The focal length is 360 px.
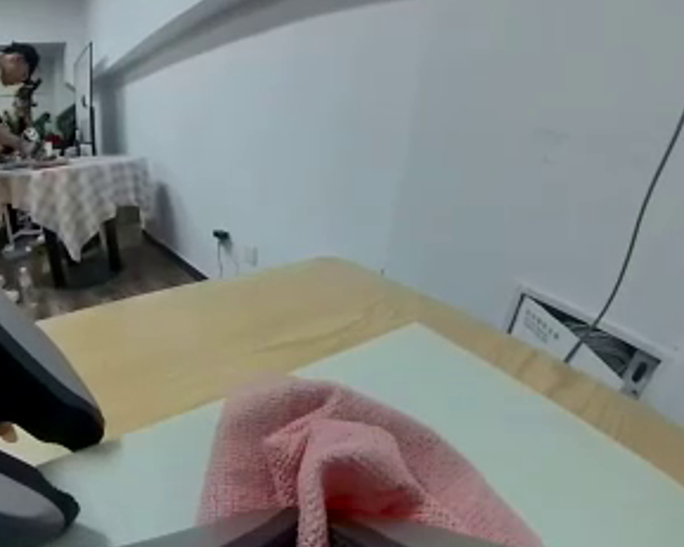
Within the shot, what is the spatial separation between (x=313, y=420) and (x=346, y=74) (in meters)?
1.13

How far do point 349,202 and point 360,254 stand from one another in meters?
0.17

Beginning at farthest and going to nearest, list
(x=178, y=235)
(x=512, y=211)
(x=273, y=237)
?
1. (x=178, y=235)
2. (x=273, y=237)
3. (x=512, y=211)

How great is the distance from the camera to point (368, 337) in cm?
33.8

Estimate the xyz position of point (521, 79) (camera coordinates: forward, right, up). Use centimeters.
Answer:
(62.0, 33.8, 37.1)

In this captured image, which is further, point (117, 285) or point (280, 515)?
point (117, 285)

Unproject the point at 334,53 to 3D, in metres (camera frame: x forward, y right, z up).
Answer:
(1.057, -0.013, 0.688)

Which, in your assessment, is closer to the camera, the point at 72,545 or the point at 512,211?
the point at 72,545

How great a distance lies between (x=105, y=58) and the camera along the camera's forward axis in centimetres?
260.6

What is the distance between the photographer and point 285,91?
4.089 feet

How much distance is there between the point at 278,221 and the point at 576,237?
3.493 ft

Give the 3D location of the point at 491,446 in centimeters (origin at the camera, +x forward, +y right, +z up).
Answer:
(14.4, 6.9, -7.6)

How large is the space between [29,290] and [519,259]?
2585mm

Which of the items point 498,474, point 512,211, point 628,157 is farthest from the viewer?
point 512,211

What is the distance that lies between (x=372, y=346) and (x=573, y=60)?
0.67 m

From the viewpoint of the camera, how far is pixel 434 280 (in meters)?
0.84

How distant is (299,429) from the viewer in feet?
0.39

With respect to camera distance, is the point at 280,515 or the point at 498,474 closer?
the point at 280,515

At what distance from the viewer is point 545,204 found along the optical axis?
24.99 inches

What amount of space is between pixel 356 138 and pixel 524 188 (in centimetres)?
55.4

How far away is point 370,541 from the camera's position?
76 mm

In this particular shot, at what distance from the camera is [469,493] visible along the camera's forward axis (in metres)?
0.11

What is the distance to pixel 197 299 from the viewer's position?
1.205 feet
